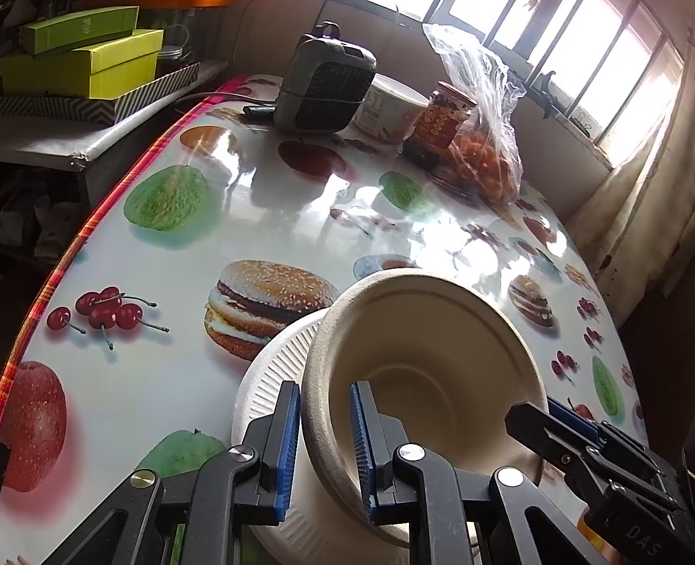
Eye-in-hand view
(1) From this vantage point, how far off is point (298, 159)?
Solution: 344 mm
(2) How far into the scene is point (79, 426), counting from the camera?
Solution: 115 mm
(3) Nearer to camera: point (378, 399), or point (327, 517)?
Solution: Point (327, 517)
